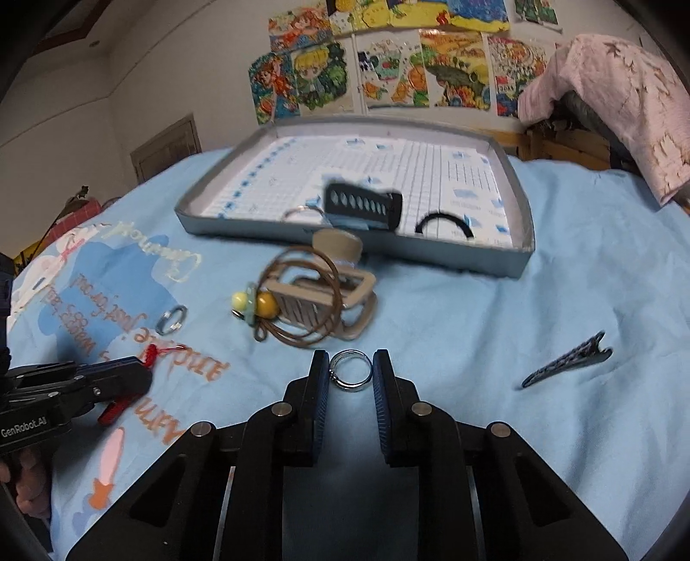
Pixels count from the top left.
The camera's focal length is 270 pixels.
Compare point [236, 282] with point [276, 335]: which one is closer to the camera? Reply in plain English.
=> For point [236, 282] versus point [276, 335], closer to the camera is point [276, 335].
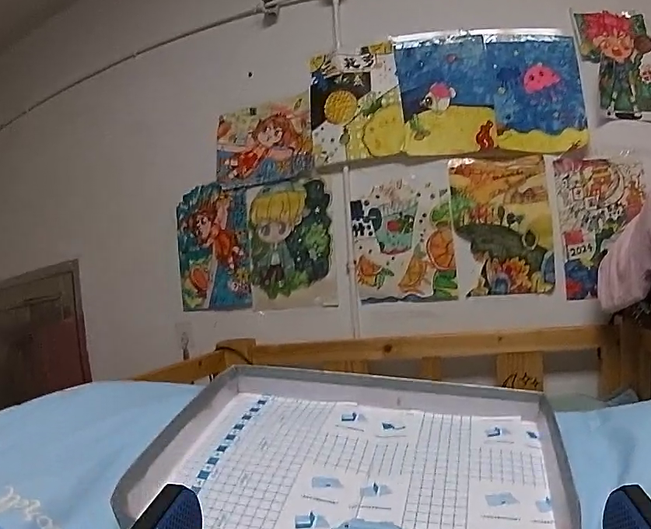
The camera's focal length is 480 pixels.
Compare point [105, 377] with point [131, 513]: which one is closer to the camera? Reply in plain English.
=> For point [105, 377] versus point [131, 513], closer to the camera is point [131, 513].
